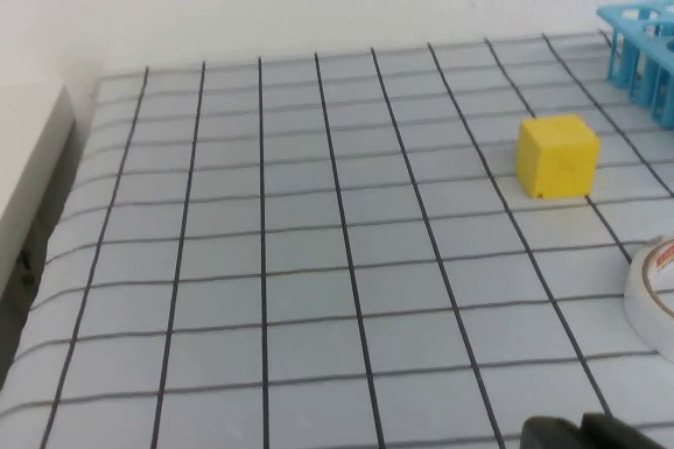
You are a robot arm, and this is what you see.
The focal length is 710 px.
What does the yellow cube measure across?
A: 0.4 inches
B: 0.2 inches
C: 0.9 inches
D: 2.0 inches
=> D
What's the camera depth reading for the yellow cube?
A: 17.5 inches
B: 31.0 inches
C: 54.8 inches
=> A
